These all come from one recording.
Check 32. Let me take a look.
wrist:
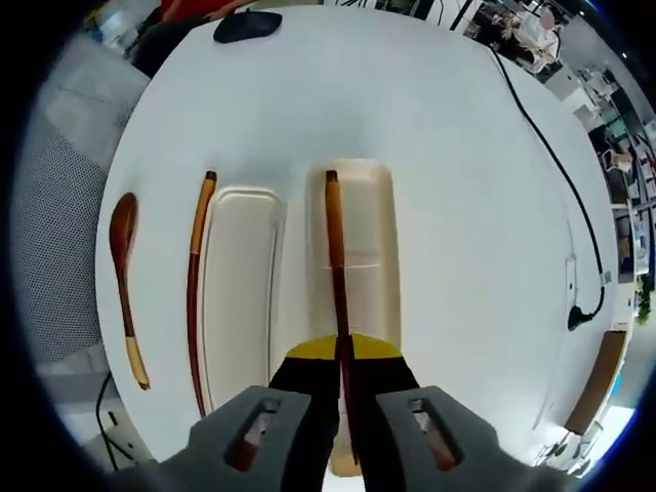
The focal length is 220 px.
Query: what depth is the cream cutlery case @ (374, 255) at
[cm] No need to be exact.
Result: 14 cm.
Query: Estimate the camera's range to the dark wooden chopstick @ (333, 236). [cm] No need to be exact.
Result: 14 cm, roughly.
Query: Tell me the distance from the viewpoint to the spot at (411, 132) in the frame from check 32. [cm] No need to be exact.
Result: Around 16 cm.
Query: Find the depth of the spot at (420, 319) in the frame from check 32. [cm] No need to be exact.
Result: 14 cm from the camera.
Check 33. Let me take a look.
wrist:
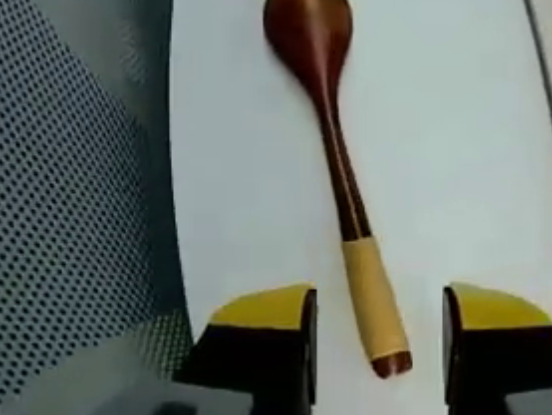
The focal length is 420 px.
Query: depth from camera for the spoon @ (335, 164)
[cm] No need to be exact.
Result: 16 cm or so.
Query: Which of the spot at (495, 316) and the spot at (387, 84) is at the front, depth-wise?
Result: The spot at (495, 316) is closest.
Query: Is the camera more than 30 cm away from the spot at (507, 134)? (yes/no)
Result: no
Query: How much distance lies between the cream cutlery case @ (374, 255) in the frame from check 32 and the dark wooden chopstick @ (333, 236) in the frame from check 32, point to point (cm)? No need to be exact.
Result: Roughly 3 cm in a straight line.
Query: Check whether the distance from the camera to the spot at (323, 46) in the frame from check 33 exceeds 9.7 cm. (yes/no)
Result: yes
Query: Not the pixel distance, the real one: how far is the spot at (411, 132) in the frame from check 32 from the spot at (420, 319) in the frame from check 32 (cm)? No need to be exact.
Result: That's roughly 15 cm.
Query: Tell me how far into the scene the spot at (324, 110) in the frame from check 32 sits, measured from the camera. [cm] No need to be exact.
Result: Maybe 16 cm.
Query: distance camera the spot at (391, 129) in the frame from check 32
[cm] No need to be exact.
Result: 16 cm or so.
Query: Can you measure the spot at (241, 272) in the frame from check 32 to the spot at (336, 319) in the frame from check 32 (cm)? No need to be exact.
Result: That's roughly 7 cm.
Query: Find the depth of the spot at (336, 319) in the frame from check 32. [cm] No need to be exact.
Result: 13 cm or so.
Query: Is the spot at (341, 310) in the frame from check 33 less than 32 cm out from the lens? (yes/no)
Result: yes
